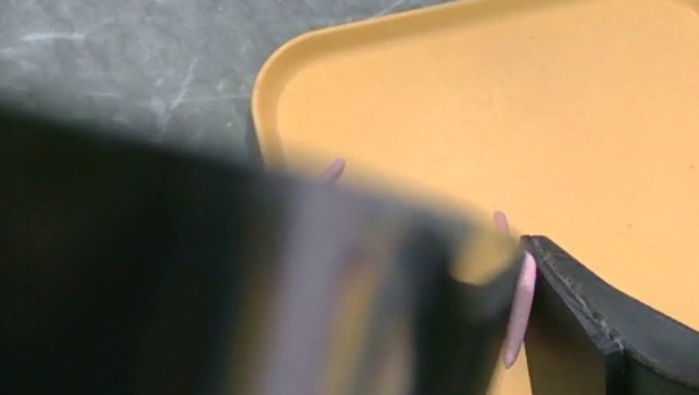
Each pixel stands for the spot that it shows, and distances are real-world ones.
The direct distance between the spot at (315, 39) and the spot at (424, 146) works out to three inches.
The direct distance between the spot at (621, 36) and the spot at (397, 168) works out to five inches.
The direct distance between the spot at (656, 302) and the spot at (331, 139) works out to six inches.
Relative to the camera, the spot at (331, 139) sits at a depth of eleven inches.
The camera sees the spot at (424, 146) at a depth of eleven inches.
